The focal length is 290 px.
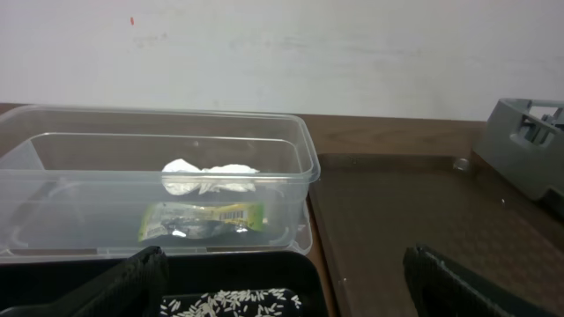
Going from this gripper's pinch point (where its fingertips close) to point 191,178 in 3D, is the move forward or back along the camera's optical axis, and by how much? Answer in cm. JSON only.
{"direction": "forward", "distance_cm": 15.0}

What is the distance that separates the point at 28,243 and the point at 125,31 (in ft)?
1.304

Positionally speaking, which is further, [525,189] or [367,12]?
[367,12]

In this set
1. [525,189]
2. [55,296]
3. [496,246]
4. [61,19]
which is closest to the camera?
[55,296]

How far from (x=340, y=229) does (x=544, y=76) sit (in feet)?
2.079

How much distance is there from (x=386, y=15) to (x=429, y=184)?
1.080 feet

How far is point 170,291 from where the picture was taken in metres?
0.248

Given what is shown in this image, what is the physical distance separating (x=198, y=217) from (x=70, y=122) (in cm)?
20.2

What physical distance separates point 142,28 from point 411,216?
54.2 cm

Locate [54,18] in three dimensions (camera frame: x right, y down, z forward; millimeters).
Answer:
(-404, -248, 497)

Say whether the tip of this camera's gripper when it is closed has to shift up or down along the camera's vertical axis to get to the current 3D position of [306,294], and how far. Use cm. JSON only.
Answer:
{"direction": "down", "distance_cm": 8.3}

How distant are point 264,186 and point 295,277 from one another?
85 mm

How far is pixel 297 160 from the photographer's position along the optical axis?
322 millimetres

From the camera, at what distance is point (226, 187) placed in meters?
0.257

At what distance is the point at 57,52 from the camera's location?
524 millimetres

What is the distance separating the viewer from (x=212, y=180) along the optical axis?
25.0 centimetres

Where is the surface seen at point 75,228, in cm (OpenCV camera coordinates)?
(-19.9, 6.6, 26.9)

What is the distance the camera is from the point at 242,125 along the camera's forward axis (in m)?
0.354

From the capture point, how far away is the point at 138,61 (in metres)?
0.542

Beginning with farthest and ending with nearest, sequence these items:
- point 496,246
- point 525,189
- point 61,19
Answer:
point 61,19, point 525,189, point 496,246

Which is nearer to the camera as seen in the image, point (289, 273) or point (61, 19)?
point (289, 273)

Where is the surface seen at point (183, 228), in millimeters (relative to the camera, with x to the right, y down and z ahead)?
(-101, 69, 285)

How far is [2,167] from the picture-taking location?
28.0 cm

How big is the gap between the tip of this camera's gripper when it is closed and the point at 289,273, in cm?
17.2

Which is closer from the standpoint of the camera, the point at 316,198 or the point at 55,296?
the point at 55,296

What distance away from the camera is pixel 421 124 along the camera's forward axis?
0.616 meters

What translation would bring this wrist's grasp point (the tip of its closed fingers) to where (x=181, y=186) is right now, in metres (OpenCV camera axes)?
(-0.089, -0.010, 0.156)
